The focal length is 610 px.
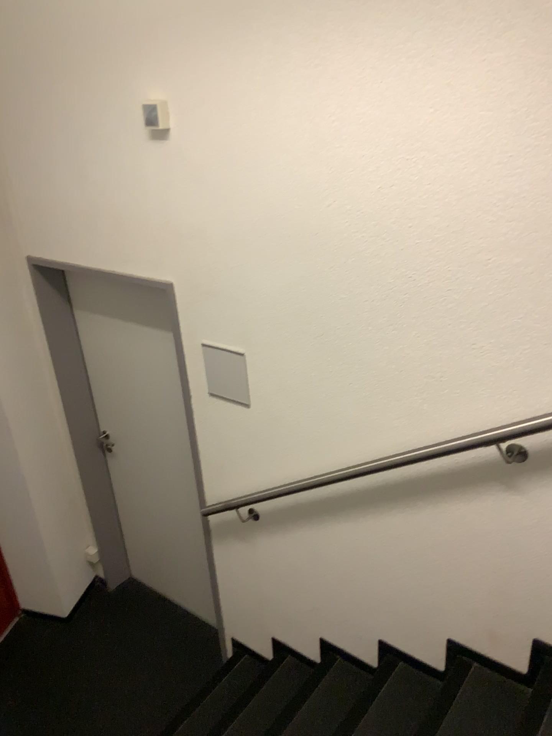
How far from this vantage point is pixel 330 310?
188 centimetres

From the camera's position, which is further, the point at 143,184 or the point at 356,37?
the point at 143,184

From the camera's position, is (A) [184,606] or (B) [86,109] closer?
(B) [86,109]

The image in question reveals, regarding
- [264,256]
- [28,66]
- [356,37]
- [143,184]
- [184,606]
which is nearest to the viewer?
[356,37]

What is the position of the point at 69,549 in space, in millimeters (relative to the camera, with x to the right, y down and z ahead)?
(-1153, 1060, 3414)

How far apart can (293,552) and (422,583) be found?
22.5 inches

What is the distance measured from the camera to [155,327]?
269 centimetres

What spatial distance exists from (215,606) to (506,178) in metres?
2.38

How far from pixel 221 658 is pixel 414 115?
2663 mm

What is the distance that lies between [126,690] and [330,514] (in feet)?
5.19

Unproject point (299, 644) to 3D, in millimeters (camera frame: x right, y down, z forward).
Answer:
(106, 1239, 2658)

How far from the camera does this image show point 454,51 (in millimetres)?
1394

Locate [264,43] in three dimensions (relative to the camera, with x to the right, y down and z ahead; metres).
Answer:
(-0.03, -0.88, 1.68)

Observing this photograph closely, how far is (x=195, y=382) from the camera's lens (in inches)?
94.2

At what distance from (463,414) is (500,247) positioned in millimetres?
497

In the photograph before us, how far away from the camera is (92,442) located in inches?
129

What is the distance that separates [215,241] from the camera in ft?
6.79

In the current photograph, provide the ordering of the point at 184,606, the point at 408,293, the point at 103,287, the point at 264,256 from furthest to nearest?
the point at 184,606 → the point at 103,287 → the point at 264,256 → the point at 408,293

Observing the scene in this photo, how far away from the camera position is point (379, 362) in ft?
6.06

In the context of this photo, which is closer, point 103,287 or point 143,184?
point 143,184

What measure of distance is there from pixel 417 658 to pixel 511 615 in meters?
0.49

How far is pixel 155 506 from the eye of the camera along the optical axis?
3264mm

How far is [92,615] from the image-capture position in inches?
135
